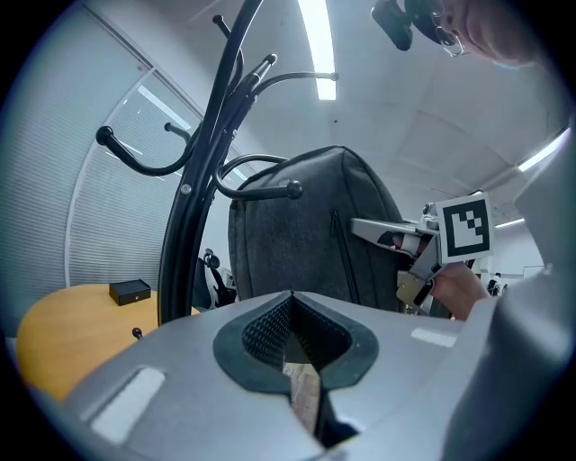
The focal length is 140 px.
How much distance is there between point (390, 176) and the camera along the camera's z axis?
2832 mm

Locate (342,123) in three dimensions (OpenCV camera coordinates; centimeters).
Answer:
(96.0, -186.1, 197.1)

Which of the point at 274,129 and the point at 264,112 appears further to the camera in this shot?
the point at 274,129

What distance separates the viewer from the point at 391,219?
0.533 ft

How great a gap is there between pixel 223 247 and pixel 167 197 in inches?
37.78

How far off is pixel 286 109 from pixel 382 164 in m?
2.354

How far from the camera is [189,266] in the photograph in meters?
0.139

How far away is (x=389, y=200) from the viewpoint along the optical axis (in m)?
0.166

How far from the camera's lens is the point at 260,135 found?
6.265 ft

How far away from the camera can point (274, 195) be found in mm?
143

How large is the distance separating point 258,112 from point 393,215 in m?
2.437

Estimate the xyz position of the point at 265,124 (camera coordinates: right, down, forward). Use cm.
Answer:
(-37.8, -174.3, 194.4)

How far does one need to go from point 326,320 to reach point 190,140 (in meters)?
0.223

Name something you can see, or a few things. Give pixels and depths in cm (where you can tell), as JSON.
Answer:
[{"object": "rack pole", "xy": [194, 179], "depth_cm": 12.6}, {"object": "backpack", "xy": [306, 242]}]

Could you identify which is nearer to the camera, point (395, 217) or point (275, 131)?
point (395, 217)

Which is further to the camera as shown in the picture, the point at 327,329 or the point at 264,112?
the point at 264,112

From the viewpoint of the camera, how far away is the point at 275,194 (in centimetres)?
14.2

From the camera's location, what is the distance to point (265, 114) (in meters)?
1.846
